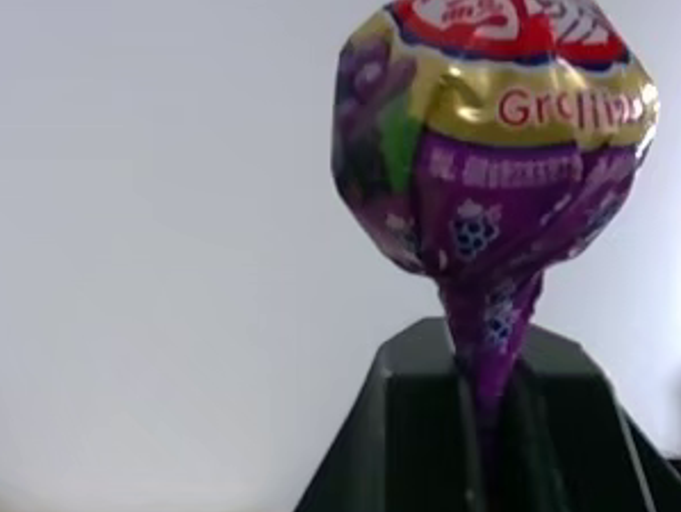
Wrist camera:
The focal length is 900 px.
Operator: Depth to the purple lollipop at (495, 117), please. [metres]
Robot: 0.070
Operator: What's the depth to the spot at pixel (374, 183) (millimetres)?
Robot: 78
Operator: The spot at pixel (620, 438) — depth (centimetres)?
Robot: 6.9
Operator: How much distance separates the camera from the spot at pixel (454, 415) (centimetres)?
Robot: 7.1
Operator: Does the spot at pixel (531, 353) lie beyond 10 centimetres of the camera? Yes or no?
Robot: no
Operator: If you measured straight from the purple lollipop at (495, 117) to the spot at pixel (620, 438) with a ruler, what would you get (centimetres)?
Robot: 2.7
